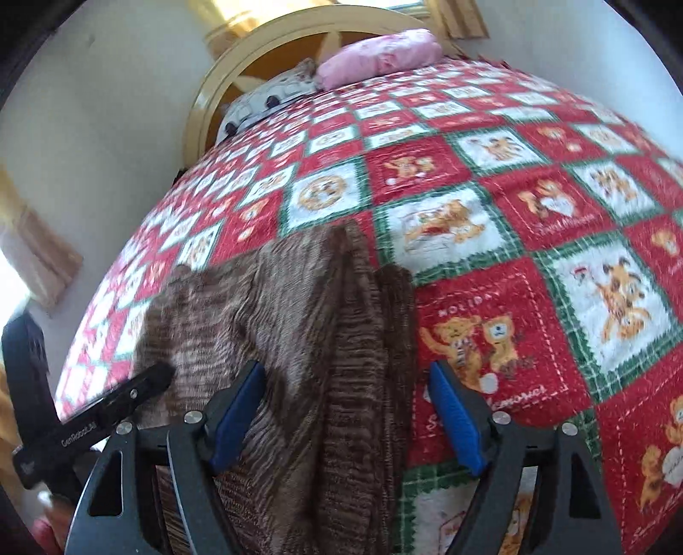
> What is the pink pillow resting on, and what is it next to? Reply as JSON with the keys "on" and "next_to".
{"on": "bed", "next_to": "headboard"}
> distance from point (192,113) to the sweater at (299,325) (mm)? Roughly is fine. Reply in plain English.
A string stretched from point (192,113) to the sweater at (299,325) would measure 1822 millimetres.
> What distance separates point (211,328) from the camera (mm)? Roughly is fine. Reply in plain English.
The scene depth at point (211,328) is 142 millimetres.
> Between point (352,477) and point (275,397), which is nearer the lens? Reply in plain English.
Depth-wise, of point (275,397) and point (352,477), the nearer is point (352,477).
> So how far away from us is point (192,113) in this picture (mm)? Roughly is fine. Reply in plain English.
The camera is separated from point (192,113) by 1165 millimetres.
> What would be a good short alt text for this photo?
A black gripper with blue pads reaches toward a brown knit garment on a bed with a red patchwork teddy bear cover.
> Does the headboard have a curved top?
Yes, the top of the headboard is curved.
